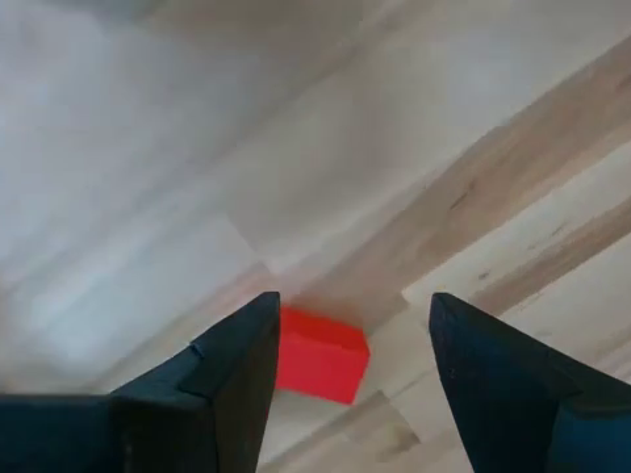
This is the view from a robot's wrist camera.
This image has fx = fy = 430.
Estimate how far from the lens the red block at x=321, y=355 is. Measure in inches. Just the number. 8.0
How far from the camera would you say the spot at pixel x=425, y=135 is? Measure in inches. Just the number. 8.1
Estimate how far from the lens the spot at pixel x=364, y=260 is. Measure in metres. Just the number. 0.221
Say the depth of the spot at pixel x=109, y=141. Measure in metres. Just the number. 0.204
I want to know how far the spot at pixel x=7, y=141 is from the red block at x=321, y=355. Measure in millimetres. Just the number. 181
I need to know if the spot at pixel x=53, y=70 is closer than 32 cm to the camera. Yes
